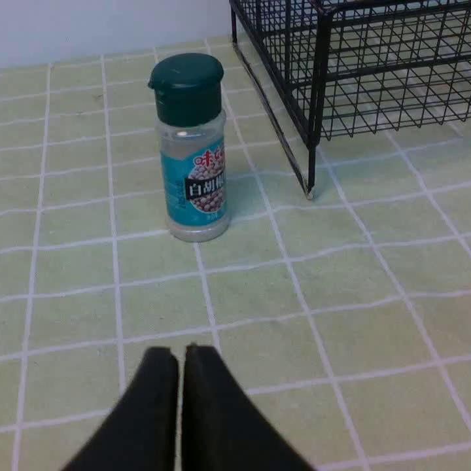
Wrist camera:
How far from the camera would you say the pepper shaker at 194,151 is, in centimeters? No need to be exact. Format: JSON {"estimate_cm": 30}
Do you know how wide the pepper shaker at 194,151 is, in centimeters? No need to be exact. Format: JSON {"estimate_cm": 3}
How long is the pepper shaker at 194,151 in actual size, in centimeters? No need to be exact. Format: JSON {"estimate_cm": 11}
